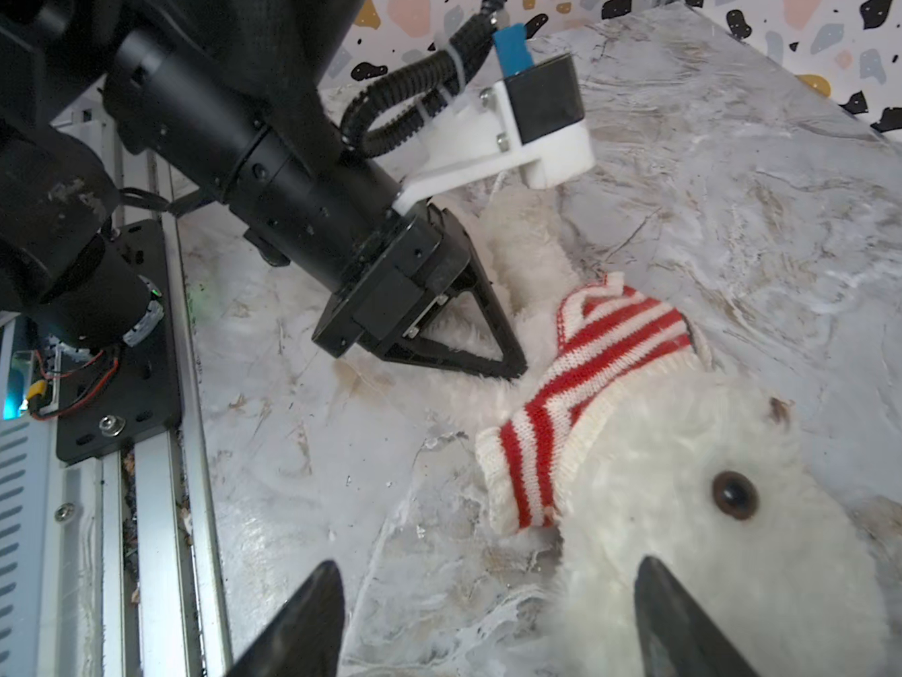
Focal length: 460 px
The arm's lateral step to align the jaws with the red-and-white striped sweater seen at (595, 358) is 0.054 m right.
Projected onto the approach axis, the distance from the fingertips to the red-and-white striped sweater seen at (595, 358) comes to 0.128 m.
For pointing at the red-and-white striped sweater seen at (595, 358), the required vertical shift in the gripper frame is down.
